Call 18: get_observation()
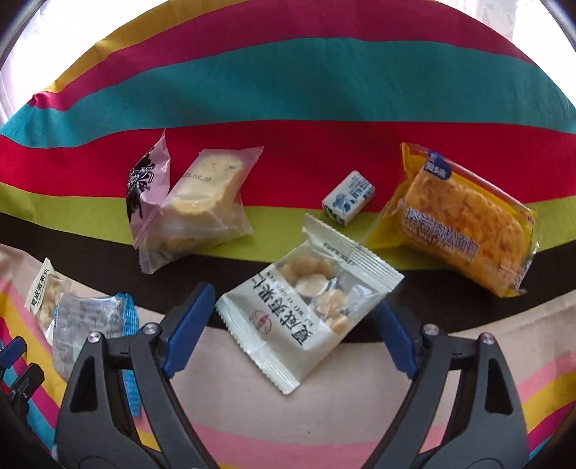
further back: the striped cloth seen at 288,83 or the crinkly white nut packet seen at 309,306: The striped cloth.
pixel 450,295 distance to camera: 11 centimetres.
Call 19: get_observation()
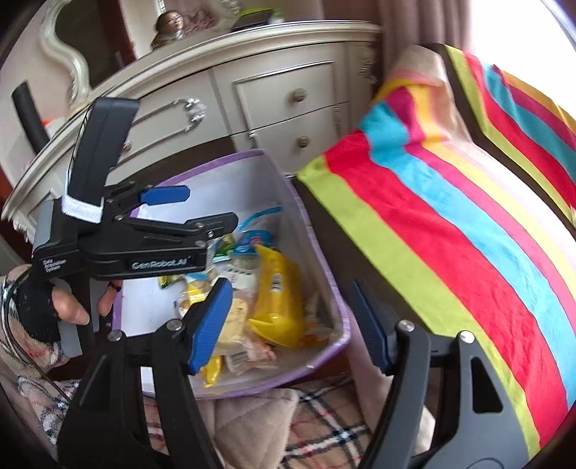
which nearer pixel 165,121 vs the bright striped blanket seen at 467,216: The bright striped blanket seen at 467,216.
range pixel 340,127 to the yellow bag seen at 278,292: 42 centimetres.
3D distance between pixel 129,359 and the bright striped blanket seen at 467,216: 31 centimetres.
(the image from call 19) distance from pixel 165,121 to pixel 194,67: 13 centimetres.
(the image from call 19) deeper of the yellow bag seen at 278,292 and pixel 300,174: Pixel 300,174.
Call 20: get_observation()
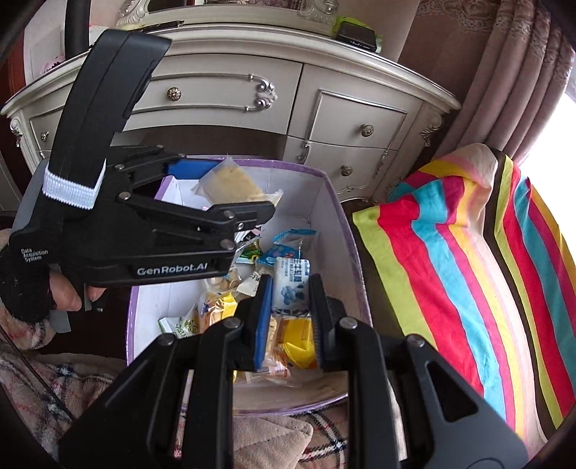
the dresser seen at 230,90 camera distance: 32 centimetres.
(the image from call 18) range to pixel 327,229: 12 centimetres.
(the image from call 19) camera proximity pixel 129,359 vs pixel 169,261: Pixel 129,359.
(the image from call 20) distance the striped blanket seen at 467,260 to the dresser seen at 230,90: 52 centimetres.
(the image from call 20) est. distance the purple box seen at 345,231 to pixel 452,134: 37 centimetres.
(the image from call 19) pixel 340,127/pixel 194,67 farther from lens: Pixel 340,127.
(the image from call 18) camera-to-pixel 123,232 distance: 14 centimetres.
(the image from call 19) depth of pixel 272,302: 21 centimetres.
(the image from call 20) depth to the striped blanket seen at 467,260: 31 centimetres.
